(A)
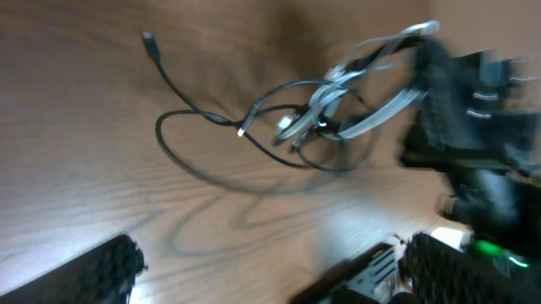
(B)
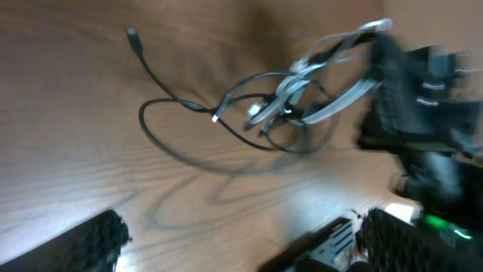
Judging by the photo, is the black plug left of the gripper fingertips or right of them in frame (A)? left
